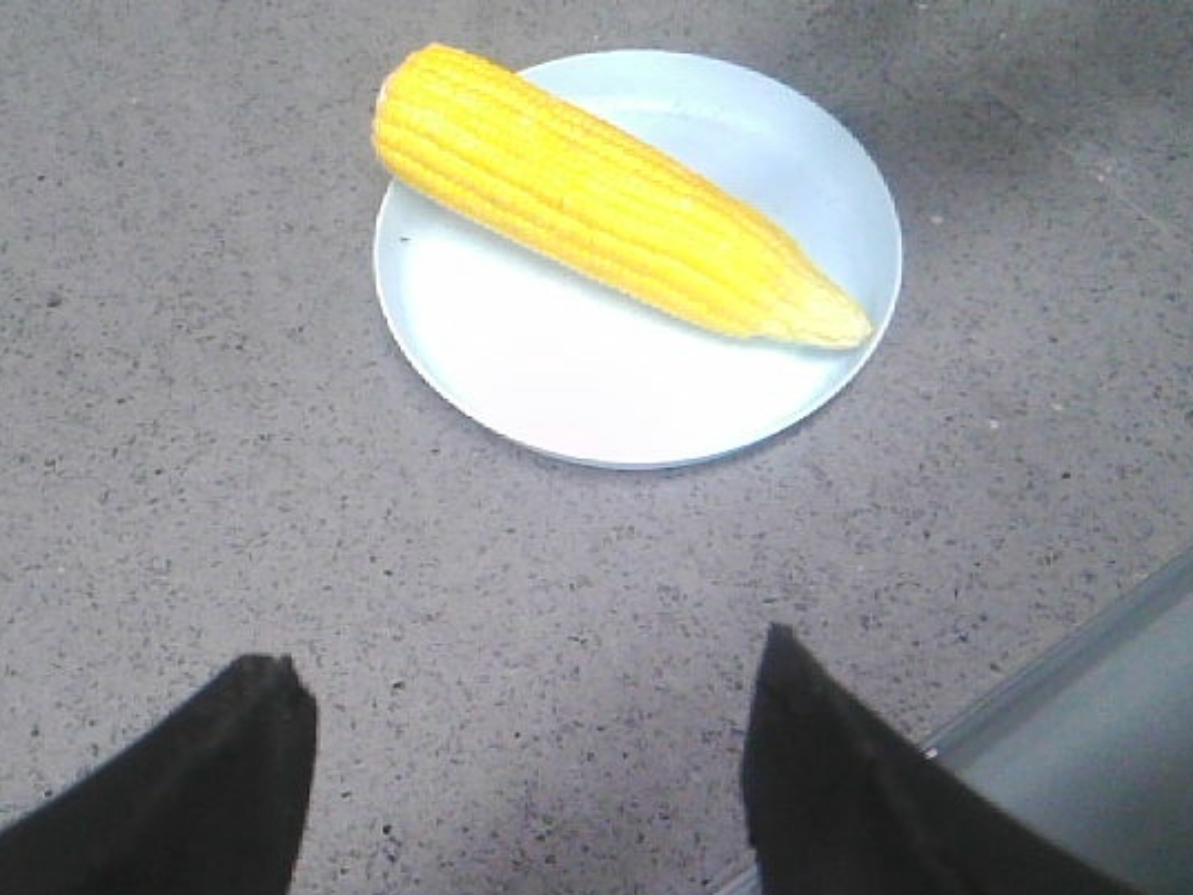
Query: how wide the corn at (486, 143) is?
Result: 4.7 centimeters
